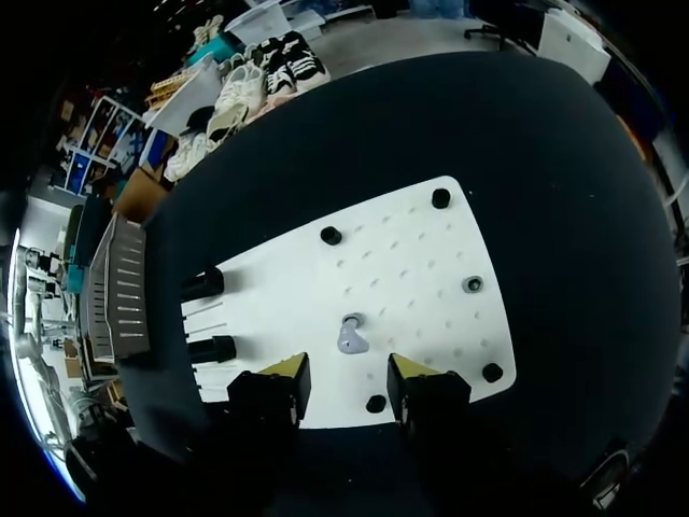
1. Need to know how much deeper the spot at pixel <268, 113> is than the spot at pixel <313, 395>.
72 mm.
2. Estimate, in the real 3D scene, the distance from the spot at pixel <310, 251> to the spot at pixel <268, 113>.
208 mm.
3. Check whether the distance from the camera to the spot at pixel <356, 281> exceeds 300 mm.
No.
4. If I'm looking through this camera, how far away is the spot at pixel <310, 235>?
170 mm.
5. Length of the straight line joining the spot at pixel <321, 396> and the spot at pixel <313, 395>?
6 mm.
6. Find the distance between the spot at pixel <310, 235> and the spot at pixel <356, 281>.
51 mm.
